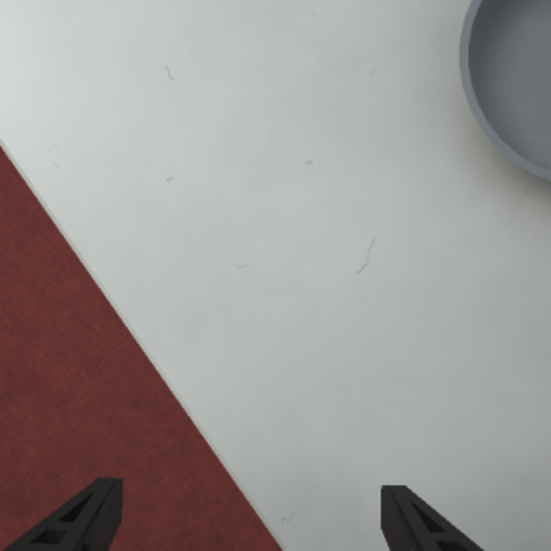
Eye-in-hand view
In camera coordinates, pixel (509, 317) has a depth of 20.5 centimeters.
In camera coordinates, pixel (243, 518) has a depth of 105.6 centimeters.
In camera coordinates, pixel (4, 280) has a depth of 98.9 centimeters.
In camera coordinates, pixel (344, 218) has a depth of 19.8 centimeters.
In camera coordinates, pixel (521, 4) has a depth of 19.0 centimeters.
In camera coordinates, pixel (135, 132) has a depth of 19.0 centimeters.
